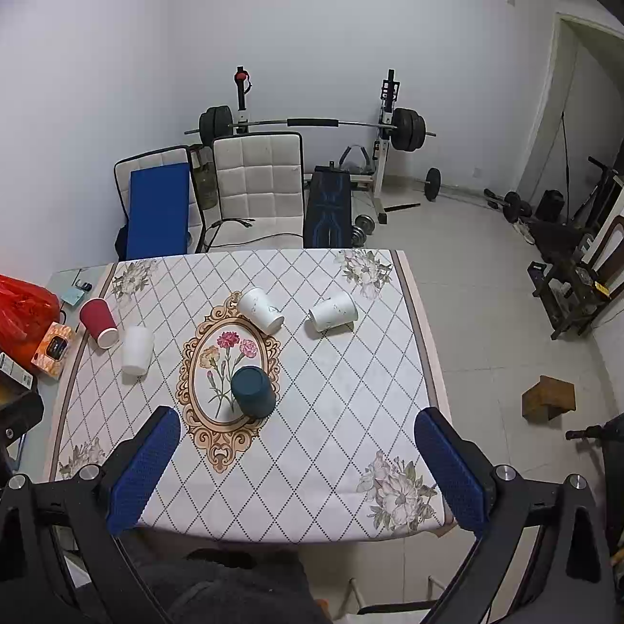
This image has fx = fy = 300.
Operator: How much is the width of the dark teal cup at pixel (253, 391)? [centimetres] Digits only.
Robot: 6
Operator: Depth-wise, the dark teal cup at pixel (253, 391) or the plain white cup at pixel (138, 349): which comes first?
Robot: dark teal cup
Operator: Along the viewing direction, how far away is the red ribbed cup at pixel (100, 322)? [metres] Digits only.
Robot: 0.59
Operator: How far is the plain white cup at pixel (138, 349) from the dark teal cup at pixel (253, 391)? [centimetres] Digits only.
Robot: 29
